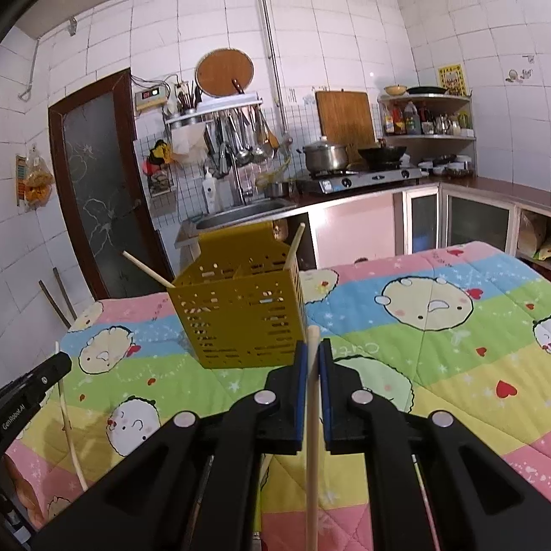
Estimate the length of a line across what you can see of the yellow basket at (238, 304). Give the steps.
Physical size ≈ 18.3 cm
Edges: (225, 228), (246, 367)
Size in the image = sqrt((246 - 225)^2 + (367 - 228)^2) = 141 px
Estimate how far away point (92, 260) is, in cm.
127.3
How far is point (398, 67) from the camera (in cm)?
159.1
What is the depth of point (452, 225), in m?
1.478
